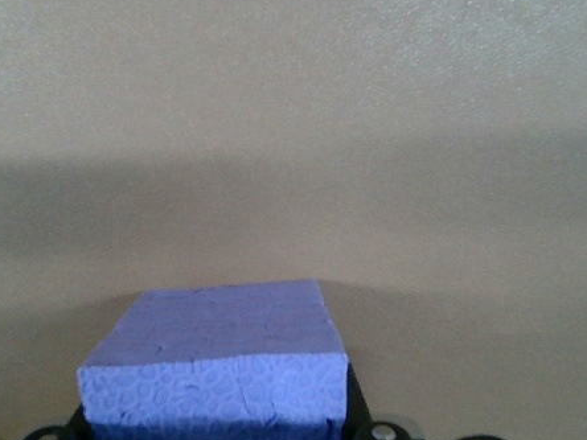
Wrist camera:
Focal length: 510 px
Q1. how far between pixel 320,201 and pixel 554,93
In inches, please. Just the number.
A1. 3.2

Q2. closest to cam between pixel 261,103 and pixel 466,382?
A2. pixel 261,103

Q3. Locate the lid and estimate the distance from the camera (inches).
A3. no lid visible

